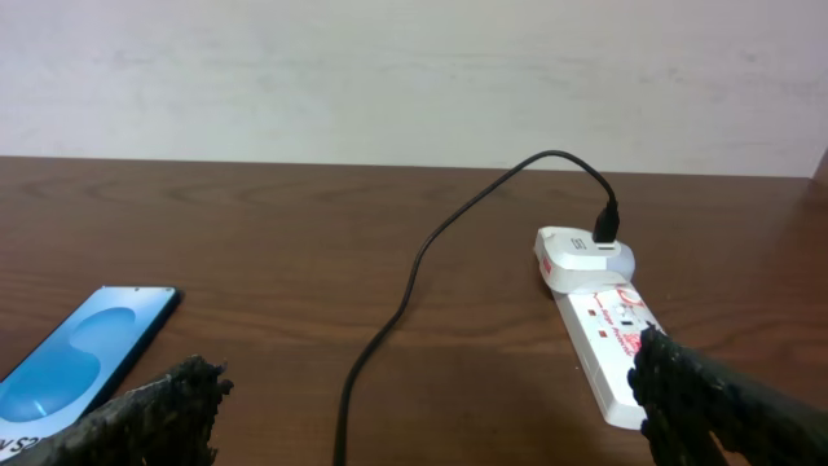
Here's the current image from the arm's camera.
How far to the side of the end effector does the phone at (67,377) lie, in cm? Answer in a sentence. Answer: To line the gripper up with the phone at (67,377), it needs to move 23.1 cm to the left.
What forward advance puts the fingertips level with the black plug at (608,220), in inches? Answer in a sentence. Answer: The remaining forward travel before the fingers are even with the black plug at (608,220) is 9.4 in.
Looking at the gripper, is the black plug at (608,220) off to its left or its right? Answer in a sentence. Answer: From the hand's current position, the black plug at (608,220) is to the right.
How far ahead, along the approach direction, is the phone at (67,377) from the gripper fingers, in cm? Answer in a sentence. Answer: The remaining forward travel before the fingers are even with the phone at (67,377) is 14.0 cm.
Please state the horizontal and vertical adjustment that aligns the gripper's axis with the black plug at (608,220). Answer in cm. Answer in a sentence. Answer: In the end effector's frame, pointing the fingers straight at the black plug at (608,220) calls for a shift of 15.8 cm to the right and 6.1 cm down.
